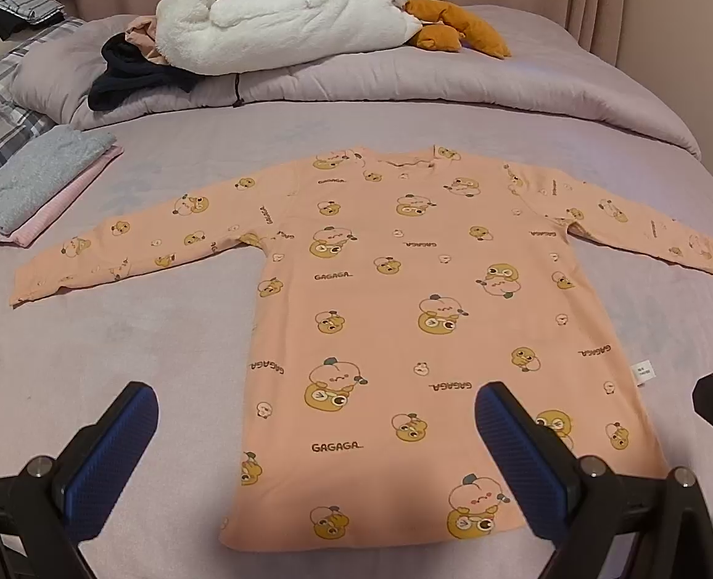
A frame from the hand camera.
What's the camera's distance to the rolled duvet @ 444,78?
23.4in.
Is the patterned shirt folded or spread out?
spread out flat
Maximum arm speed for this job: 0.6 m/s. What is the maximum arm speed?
The maximum arm speed is 0.6 m/s.
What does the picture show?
A gripper with two dark blue-padded jaws is over a peach long-sleeved top with cartoon prints, laid out on a bed with bedding and other fabric items around it.
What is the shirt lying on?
a bed
How far is the point at 425,202 away from the rolled duvet @ 444,78?
12.9in.
